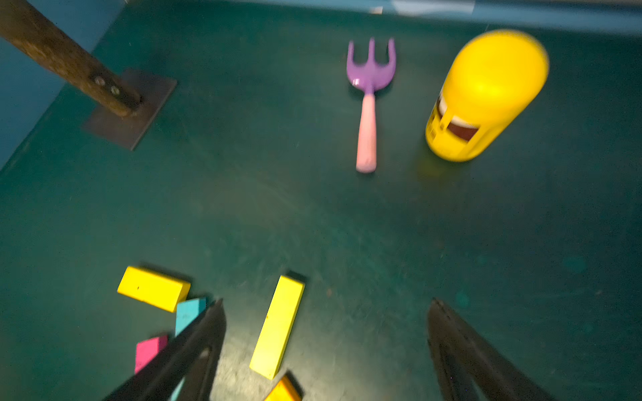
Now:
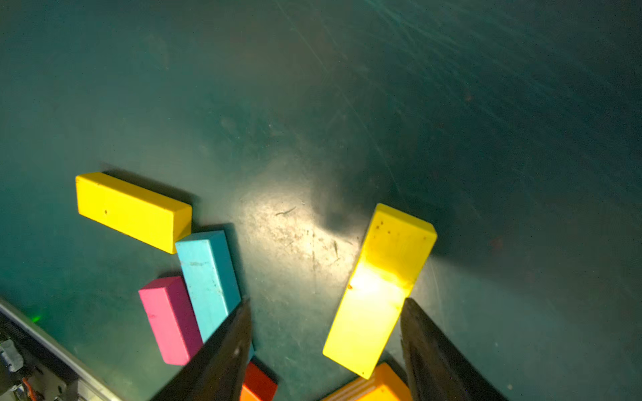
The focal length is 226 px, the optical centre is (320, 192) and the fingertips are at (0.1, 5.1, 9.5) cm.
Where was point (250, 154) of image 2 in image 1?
[230, 255]
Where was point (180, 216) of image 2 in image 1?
[184, 288]
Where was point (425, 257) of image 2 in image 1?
[297, 296]
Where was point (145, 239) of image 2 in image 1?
[158, 304]
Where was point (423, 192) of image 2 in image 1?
[300, 270]
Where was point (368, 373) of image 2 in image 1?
[272, 375]
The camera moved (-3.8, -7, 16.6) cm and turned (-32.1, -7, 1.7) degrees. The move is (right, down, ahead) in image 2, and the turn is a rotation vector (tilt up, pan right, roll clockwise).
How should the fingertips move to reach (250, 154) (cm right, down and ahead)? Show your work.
Same point in image 1: (230, 255)
Lens distortion: small, but non-square pixels can throw off triangulation
Estimated depth ≈ 13.6 cm
Right of the camera ≈ -4.2 cm
Down from the camera ≈ -2.1 cm
From the fingertips = (right, down, depth) − fingertips = (-4.2, -2.1, 13.6) − (0.1, 5.1, 9.5) = (-4.3, -7.2, 4.1) cm
If I closed now, would that point be between the fingertips? no
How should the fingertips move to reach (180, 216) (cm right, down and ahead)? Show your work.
Same point in image 1: (184, 288)
Lens distortion: small, but non-square pixels can throw off triangulation
Estimated depth ≈ 14.8 cm
Right of the camera ≈ -9.2 cm
Down from the camera ≈ 1.4 cm
From the fingertips = (right, down, depth) − fingertips = (-9.2, 1.4, 14.8) − (0.1, 5.1, 9.5) = (-9.3, -3.7, 5.3) cm
If I closed now, would that point be between the fingertips? no
